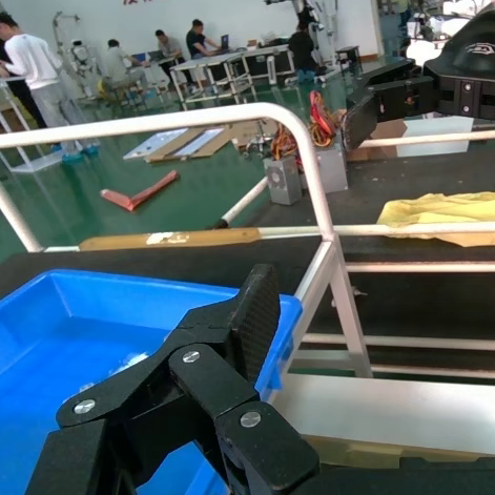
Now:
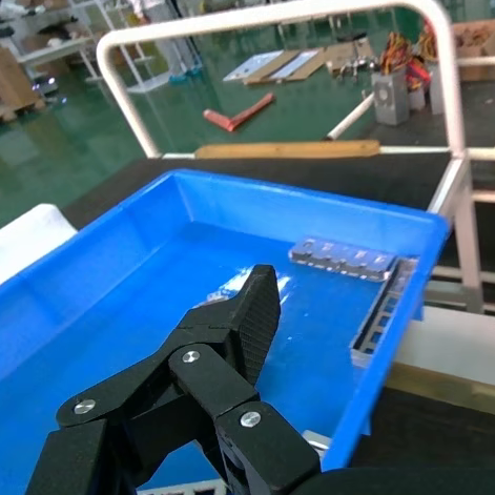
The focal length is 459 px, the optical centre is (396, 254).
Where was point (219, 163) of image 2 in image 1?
[103, 256]
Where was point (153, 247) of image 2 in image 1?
[28, 345]
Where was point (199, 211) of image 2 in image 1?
[77, 307]
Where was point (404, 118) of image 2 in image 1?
[297, 197]
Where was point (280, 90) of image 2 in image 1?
[185, 167]
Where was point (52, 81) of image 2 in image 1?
out of view
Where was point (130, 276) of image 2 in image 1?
[1, 376]
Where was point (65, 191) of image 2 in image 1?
out of view
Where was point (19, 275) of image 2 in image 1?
out of view
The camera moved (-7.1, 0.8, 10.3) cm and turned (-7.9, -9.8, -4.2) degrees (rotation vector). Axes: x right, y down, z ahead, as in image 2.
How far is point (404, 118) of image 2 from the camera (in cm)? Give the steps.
Same point in image 1: (297, 197)
Lens distortion: small
Corrected for the turn = (297, 197) rotated by (7.9, 9.8, 4.2) degrees = (382, 129)
Parallax in x = 382 - 404 = -22 px
Pixels from centre = 382 - 396 = -14 px
Depth = (focal length × move right - pixels from centre × move ahead) / parallax = (459 × (-7.1) - (-14) × 10.3) / (-22) = (-3258.9 - (-144.2)) / (-22) = -3114.7 / (-22) = 141.6 cm
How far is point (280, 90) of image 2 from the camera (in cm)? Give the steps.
Same point in image 1: (185, 167)
Lens distortion: small
Corrected for the turn = (185, 167) rotated by (7.9, 9.8, 4.2) degrees = (277, 94)
Parallax in y = 94 - 90 = 4 px, too small to triangulate
Depth by eye ≈ 481.8 cm
